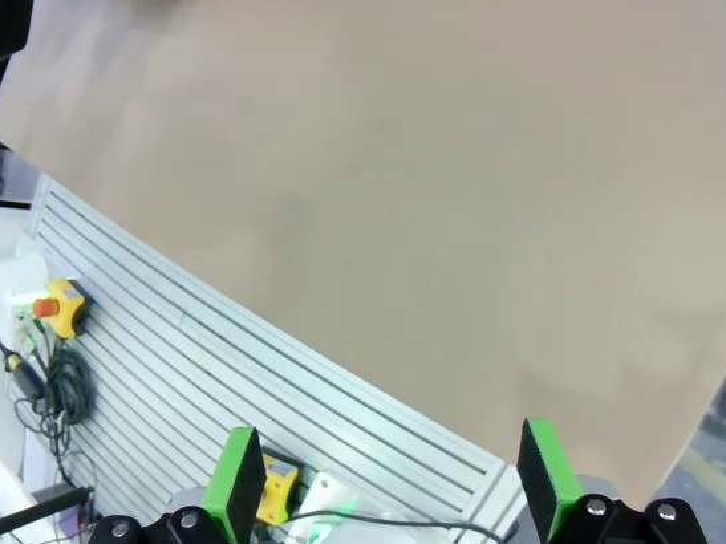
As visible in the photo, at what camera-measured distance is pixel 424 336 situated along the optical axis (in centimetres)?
41.0

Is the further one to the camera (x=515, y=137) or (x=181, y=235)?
(x=181, y=235)

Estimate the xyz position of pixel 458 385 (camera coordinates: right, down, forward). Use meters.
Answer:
(0.081, 0.096, 0.398)

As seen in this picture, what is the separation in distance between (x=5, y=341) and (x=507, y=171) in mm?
932

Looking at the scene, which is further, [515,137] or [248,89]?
[248,89]

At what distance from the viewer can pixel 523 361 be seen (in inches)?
14.88

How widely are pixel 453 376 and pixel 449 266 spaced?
9.4 centimetres

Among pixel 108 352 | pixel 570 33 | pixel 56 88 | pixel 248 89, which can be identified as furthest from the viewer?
pixel 108 352

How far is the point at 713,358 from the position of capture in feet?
1.038

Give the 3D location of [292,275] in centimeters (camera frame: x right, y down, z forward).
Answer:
(-6.7, 0.3, 45.8)

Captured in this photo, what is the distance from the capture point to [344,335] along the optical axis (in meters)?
0.438

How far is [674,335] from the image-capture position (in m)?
0.330

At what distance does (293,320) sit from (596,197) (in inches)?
11.57

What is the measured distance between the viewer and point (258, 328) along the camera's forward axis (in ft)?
2.077

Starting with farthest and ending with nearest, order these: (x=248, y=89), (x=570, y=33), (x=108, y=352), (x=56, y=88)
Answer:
(x=108, y=352) > (x=56, y=88) > (x=248, y=89) > (x=570, y=33)

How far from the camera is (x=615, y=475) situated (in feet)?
1.133

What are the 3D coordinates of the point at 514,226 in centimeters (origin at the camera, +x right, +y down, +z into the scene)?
(12.3, -3.8, 38.2)

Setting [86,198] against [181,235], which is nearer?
[181,235]

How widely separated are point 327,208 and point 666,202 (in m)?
0.298

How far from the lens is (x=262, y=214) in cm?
47.1

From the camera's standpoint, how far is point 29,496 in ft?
2.507

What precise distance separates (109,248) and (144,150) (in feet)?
0.967

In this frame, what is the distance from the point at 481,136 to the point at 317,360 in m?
0.345
